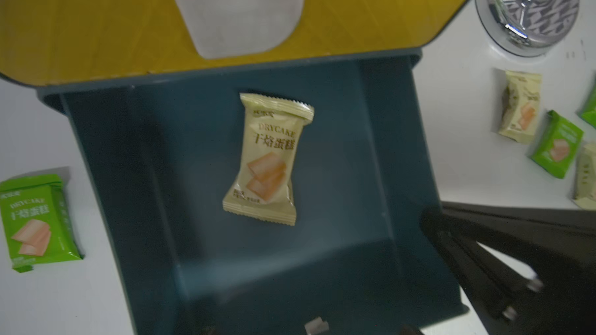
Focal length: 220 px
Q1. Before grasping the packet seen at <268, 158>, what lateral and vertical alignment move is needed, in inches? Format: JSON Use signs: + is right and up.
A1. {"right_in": -0.8, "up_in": 1.3}

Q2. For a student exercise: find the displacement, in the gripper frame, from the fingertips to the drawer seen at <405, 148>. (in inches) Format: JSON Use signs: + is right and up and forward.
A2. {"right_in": 3.4, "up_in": 1.8, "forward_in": 4.2}

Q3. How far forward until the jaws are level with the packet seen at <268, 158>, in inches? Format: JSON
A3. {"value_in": 4.6}

